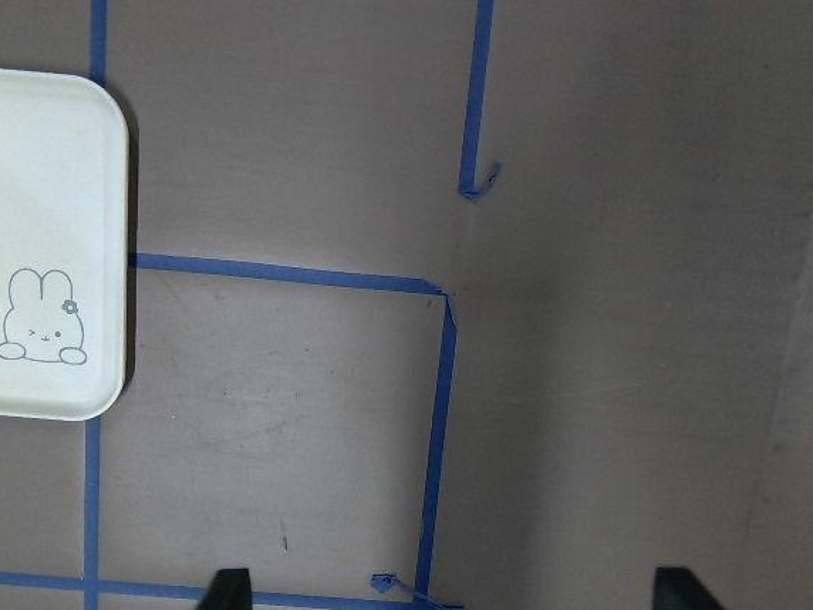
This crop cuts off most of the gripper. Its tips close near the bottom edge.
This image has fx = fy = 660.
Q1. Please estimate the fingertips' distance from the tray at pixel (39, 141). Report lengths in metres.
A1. Approximately 0.406 m

